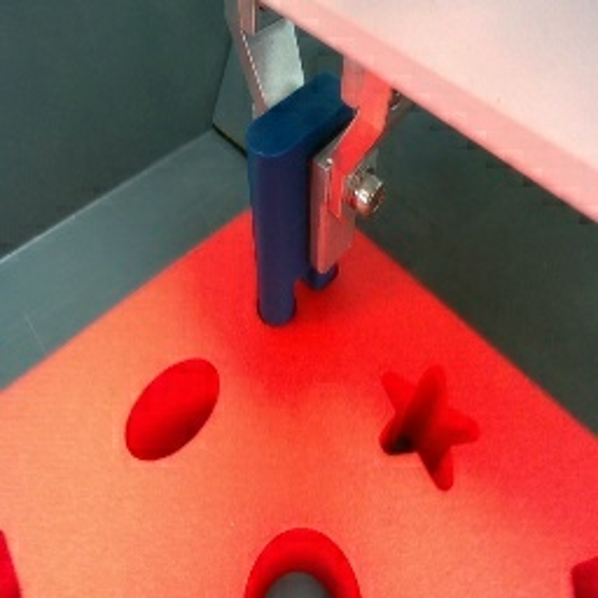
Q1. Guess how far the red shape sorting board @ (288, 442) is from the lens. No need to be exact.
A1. 13 centimetres

